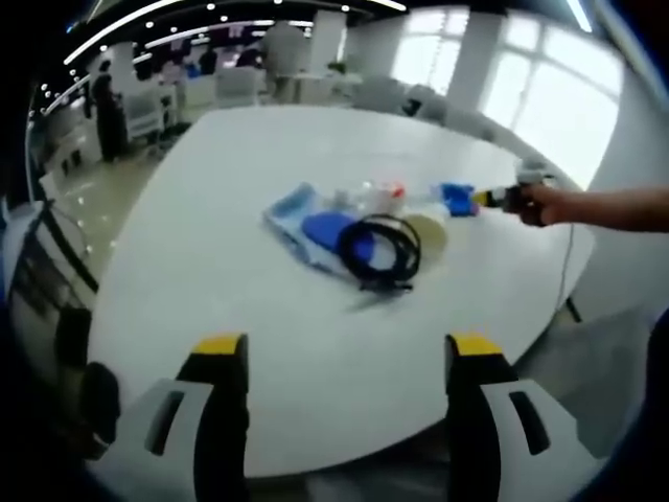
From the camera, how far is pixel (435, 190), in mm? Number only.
431
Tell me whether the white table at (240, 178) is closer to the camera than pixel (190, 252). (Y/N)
N.
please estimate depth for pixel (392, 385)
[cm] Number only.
18.8
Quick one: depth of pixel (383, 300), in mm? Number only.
260
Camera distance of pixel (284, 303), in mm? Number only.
235
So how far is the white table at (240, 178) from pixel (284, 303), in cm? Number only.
28.5
